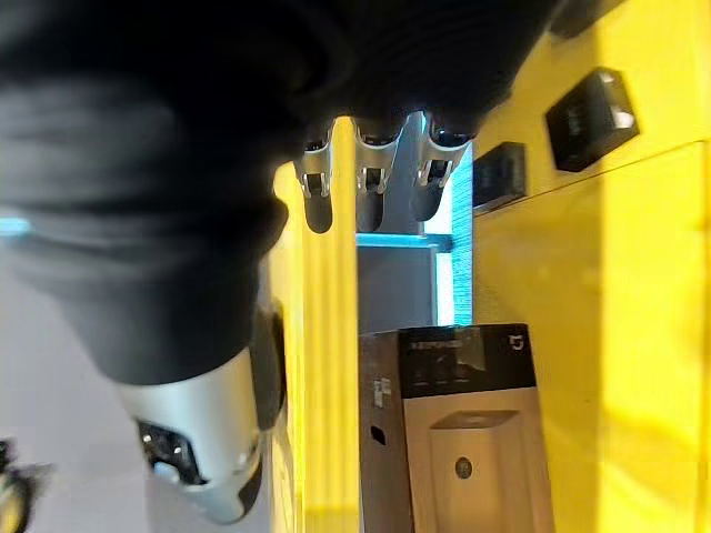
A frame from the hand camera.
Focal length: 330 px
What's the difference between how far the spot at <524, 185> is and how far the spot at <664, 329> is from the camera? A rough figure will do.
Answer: Depth difference is 7 inches.
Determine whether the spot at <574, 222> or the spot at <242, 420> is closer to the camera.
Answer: Pretty sure it's the spot at <242, 420>.
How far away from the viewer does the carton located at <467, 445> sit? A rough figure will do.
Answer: I'd estimate 21 inches.
